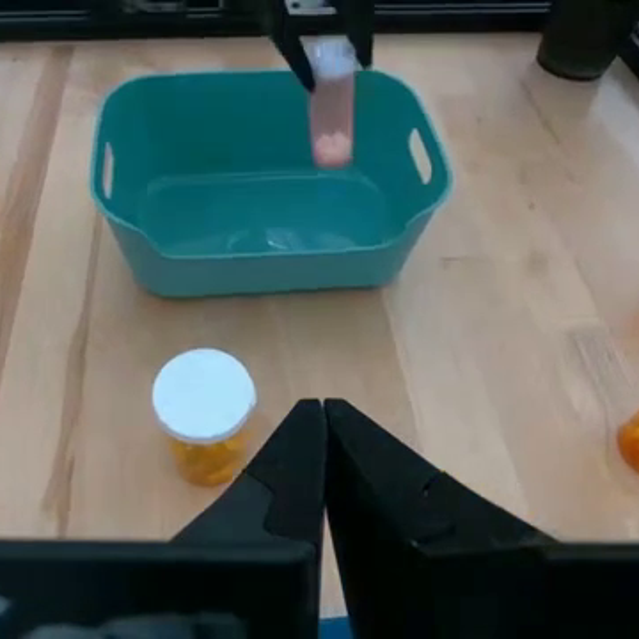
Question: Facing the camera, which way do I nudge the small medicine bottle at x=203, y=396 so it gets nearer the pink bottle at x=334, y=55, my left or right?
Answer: Left.

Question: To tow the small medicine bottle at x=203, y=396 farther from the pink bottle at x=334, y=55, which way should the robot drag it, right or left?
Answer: Left.

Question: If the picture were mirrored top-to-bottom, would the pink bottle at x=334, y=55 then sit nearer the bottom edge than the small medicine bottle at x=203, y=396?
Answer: Yes.

